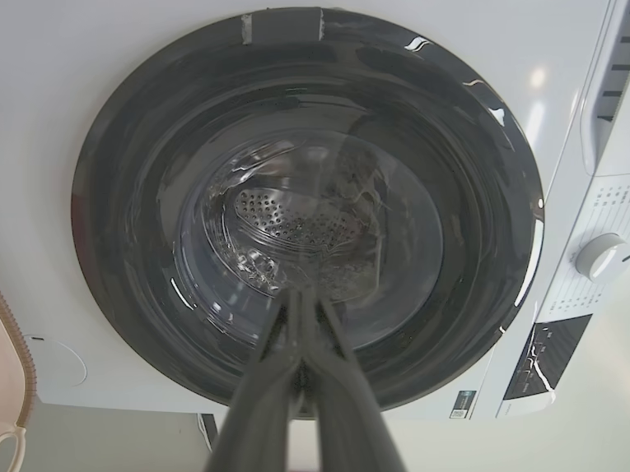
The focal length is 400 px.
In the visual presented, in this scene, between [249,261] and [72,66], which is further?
[249,261]

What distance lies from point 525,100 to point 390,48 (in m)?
0.157

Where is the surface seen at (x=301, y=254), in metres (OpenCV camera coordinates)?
(-0.018, 0.025, 0.542)

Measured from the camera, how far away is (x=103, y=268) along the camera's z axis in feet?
1.533

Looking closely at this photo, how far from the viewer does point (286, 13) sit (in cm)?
37.2

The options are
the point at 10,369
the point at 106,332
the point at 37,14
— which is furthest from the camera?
the point at 106,332

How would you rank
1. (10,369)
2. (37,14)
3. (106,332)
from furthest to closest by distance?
(106,332) > (10,369) > (37,14)

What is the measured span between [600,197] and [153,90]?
1.648 ft

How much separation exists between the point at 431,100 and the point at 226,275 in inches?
12.90

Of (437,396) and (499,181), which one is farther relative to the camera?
(437,396)

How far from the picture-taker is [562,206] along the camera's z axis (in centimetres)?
47.7

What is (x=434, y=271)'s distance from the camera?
49.4 centimetres

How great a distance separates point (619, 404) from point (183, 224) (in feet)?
3.056

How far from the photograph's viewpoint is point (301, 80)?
15.76 inches

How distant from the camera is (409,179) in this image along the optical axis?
453 millimetres

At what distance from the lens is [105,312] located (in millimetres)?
491

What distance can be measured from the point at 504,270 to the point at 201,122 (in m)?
0.373

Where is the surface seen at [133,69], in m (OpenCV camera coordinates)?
(-0.182, -0.167, 0.413)

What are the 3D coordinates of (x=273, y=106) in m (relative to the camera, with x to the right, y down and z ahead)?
(-0.042, -0.131, 0.423)

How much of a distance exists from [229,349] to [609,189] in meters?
0.516

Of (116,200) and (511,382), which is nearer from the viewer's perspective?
(116,200)

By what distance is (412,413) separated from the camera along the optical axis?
2.046ft

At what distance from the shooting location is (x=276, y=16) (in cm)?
37.3
